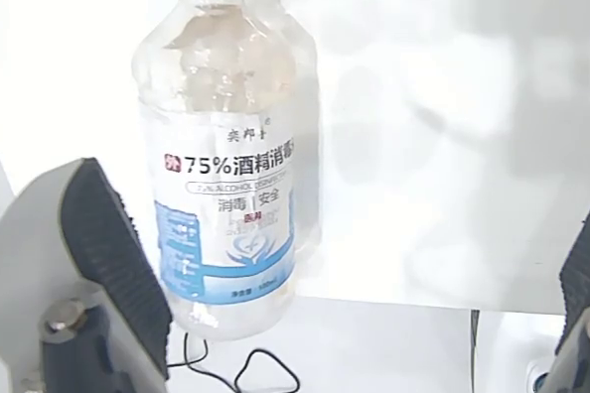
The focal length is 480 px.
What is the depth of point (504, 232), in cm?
24.2
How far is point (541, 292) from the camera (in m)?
0.254
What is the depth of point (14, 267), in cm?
9.2
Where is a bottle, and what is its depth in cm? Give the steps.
Position in the image: (212, 71)
Edge pixels: (145, 134), (293, 134)
Span in pixels = 293 - 145 = 148 px
Physical span: about 6.0 cm
Depth = focal length * physical span / span in pixels = 480 * 6.0 / 148 = 19.5 cm
